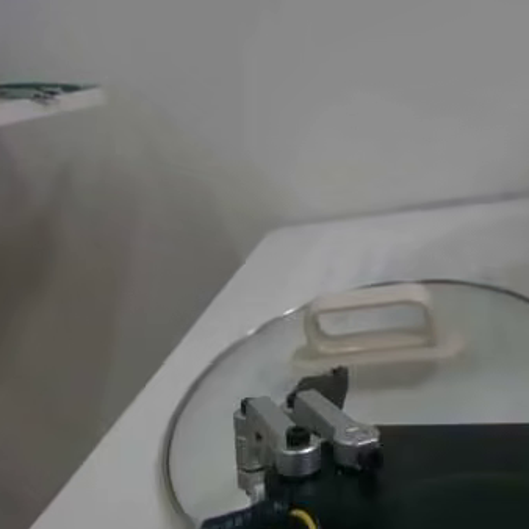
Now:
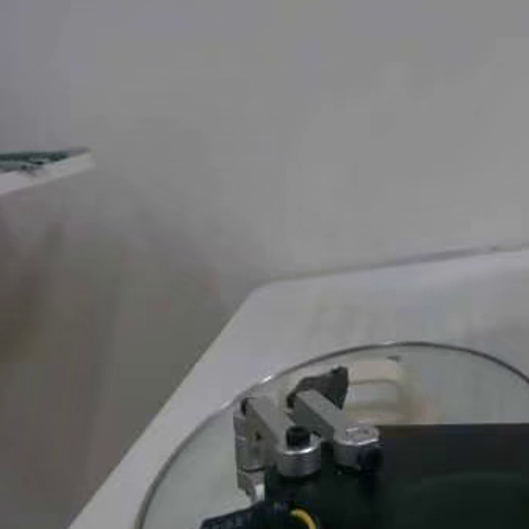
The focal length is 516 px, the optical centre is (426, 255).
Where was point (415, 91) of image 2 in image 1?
[432, 28]
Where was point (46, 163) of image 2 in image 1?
[59, 93]
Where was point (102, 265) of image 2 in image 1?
[114, 207]
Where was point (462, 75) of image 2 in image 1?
[481, 11]
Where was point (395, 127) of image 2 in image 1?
[410, 66]
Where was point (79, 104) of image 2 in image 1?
[86, 38]
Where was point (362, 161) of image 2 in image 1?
[376, 102]
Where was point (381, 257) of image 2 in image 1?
[394, 202]
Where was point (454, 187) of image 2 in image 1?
[470, 129]
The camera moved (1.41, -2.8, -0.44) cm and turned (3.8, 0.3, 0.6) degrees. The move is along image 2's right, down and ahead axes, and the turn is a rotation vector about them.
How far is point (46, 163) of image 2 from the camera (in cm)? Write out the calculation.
Match in image 1: (59, 93)
Lens distortion: too large to triangulate
Depth ≈ 46.9 cm
